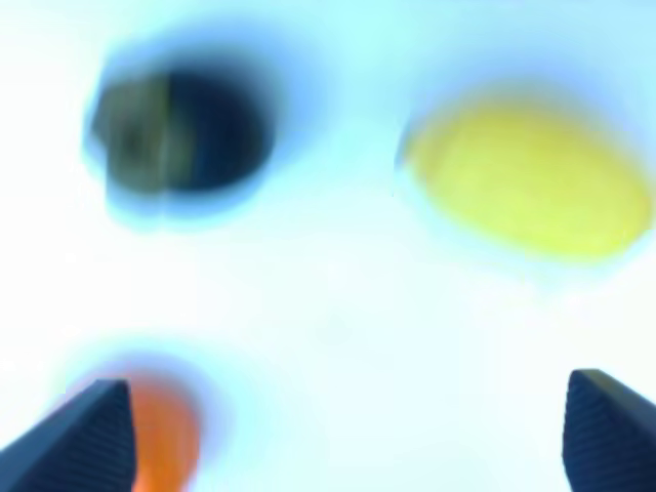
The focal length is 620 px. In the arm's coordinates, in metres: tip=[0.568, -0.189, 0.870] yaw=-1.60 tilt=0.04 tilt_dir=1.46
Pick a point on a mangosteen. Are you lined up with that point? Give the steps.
Mangosteen: pixel (179, 134)
Spot straight below the gripper: (349, 188)
Error right in the picture ≈ -0.055 m
Error up in the picture ≈ 0.032 m
Picture right, in the arm's axes = (cos(yaw), sin(yaw)) = (cos(-1.60), sin(-1.60)) = (-0.029, -1.000)
Picture up, in the arm's axes = (-sin(yaw), cos(yaw)) = (1.000, -0.029)
Move = error right · picture right + error up · picture up = -0.055 · (-0.029, -1.000) + 0.032 · (1.000, -0.029) = (0.034, 0.054) m
Goal = tip + move = (0.568, -0.189) + (0.034, 0.054) = (0.602, -0.135) m
Length of the move = √(0.034² + 0.054²) = 0.064 m
Lined up (within 0.02 m)? 0.064 ≥ 0.02, so no
